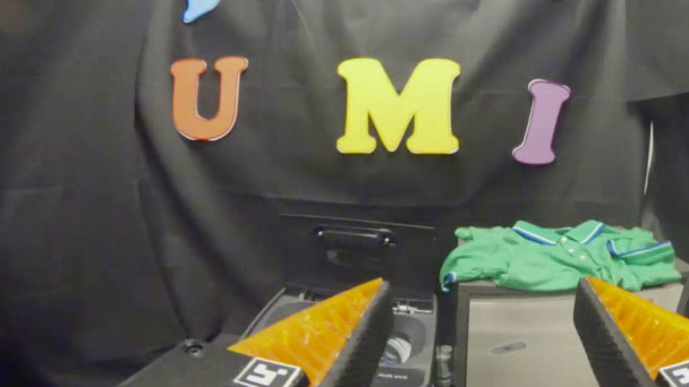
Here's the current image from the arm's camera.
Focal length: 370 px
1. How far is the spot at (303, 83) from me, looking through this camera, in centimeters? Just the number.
103.9
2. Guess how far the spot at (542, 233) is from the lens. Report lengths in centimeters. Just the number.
60.2
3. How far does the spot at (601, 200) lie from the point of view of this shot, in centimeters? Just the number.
85.3
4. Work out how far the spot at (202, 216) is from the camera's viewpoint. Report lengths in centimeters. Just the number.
126.2
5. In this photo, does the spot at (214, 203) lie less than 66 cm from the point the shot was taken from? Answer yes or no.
no
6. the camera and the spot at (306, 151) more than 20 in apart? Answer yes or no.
yes
